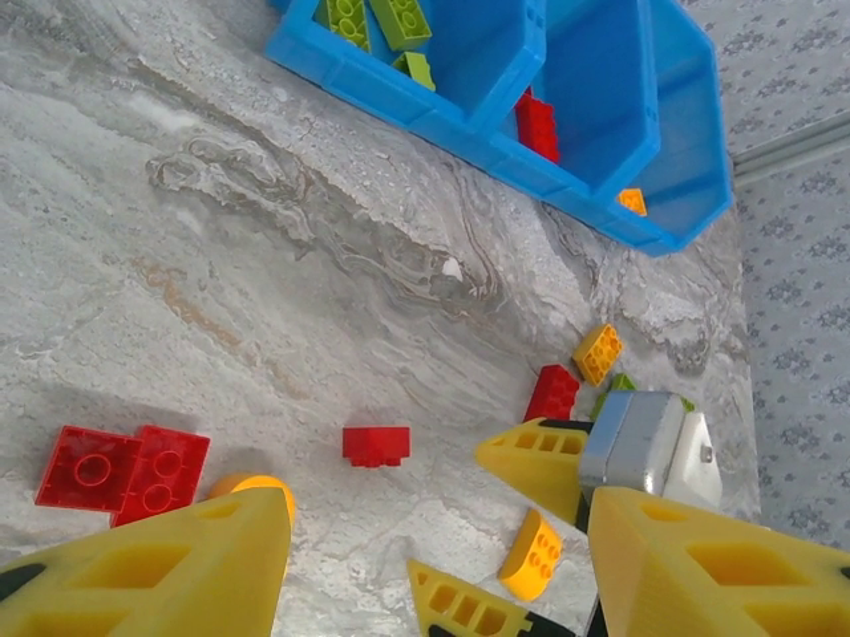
So in this frame, is the gripper off to the left or the right of the small green brick at (x=415, y=65)?
right
Answer left or right: which side of the lime green brick at (x=403, y=20) is the hand on in the photo?
right
In this image, should the gripper shift left or right to widen the gap between itself and the yellow lego at (x=526, y=571)?
left
Should the yellow lego at (x=526, y=571) go down or up in the frame in order to reach the small green brick at (x=415, y=65)?
up
